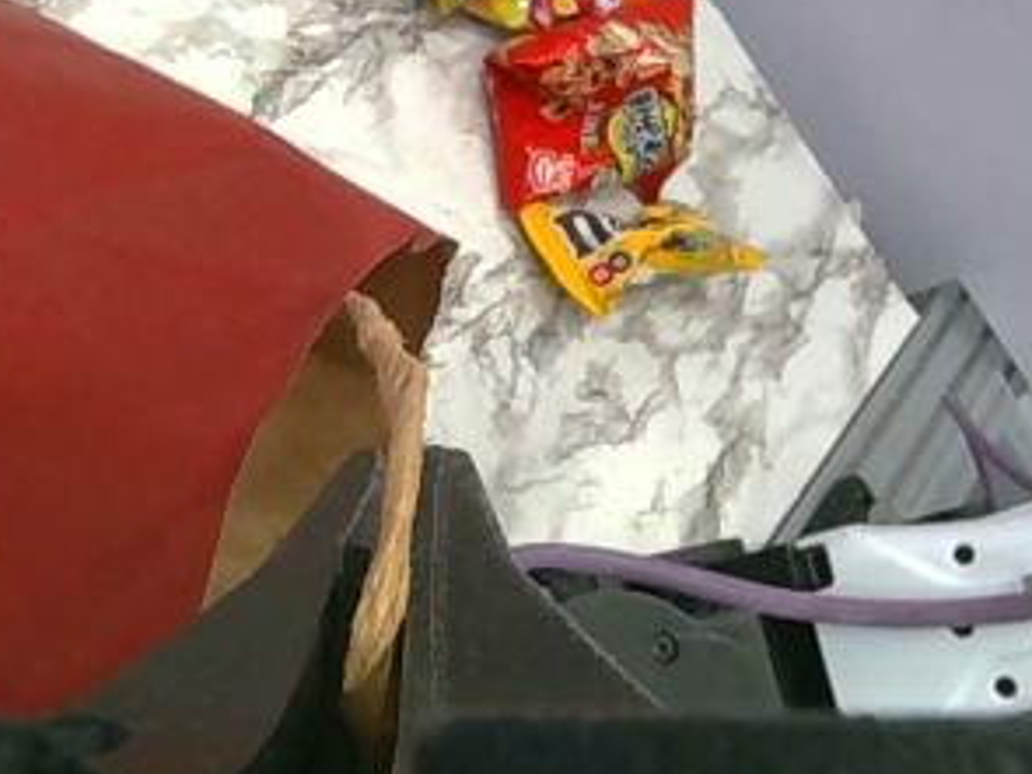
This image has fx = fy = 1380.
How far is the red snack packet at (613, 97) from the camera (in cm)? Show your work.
Actual size ≈ 10.5 cm
Edge pixels: (492, 103), (695, 93)
Size in the image = √((695 − 492)² + (103 − 93)²) = 203 px
Depth = focal length × actual size / size in the image = 1380 × 10.5 / 203 = 71.4 cm
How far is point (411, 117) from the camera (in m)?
0.644
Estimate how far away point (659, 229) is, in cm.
66.2
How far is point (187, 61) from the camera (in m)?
0.573
